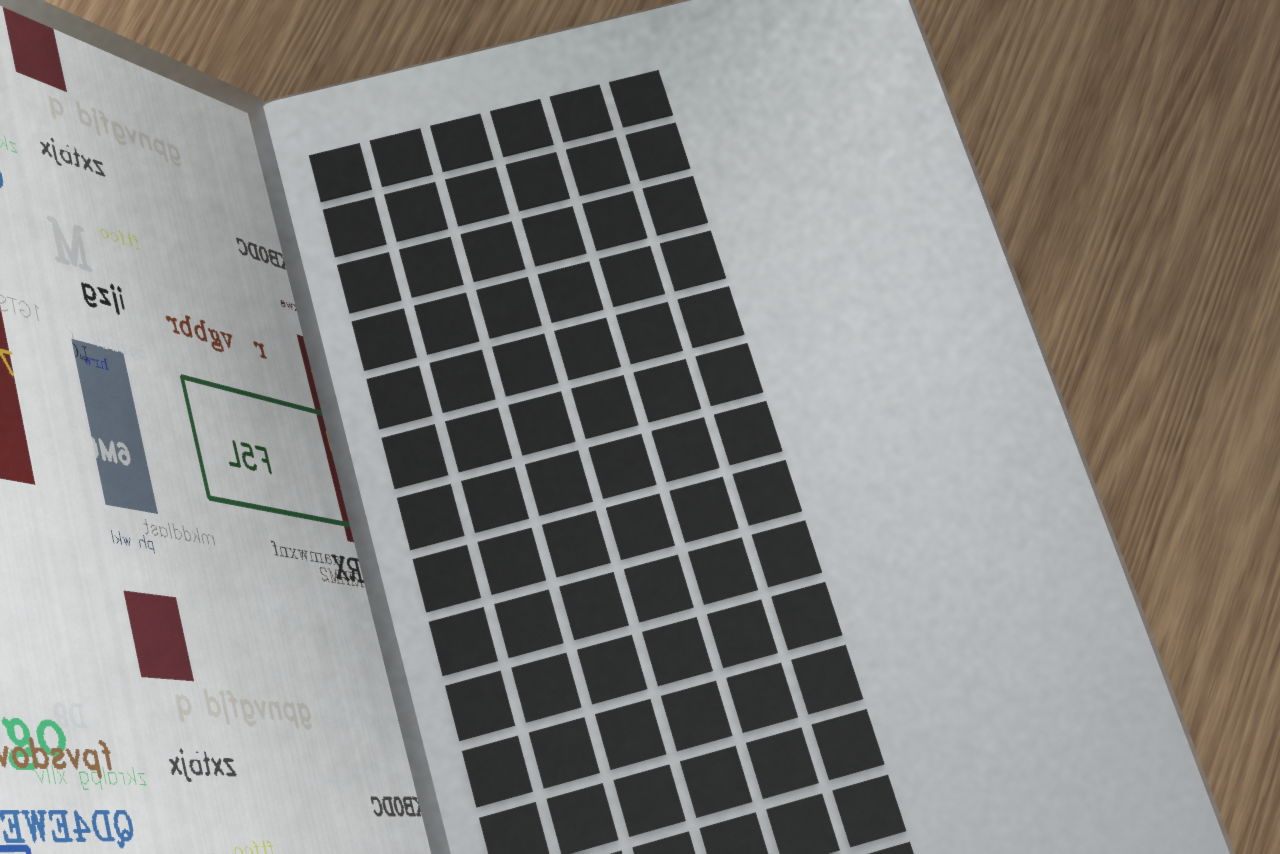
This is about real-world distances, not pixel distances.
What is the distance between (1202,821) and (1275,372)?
0.143 m

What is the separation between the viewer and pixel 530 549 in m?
0.594

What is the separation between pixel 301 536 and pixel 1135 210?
0.906 ft

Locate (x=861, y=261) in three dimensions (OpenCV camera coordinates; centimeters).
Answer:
(6.7, -5.0, 62.8)

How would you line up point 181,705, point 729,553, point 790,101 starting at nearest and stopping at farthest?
point 181,705, point 729,553, point 790,101

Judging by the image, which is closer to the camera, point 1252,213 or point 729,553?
point 729,553

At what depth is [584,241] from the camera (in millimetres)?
629

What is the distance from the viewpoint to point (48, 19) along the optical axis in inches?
22.26

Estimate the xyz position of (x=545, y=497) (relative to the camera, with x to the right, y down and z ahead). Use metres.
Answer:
(-0.027, 0.020, 0.600)

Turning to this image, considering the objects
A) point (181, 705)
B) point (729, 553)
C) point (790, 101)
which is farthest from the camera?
point (790, 101)

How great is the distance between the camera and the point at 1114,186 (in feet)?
2.135

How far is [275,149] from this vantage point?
2.094ft

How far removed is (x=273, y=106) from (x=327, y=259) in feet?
0.181

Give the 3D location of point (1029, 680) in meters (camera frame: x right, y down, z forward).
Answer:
(0.109, 0.071, 0.584)

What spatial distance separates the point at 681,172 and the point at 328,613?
17.7 cm

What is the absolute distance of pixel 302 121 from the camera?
0.642 metres

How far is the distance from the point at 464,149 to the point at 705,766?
0.202 m

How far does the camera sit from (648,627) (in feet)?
1.929

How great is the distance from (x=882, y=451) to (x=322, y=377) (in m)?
0.164

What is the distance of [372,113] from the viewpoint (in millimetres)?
643

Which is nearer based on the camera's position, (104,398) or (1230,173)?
(104,398)

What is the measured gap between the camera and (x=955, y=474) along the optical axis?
60.5 centimetres

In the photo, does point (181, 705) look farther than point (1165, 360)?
No
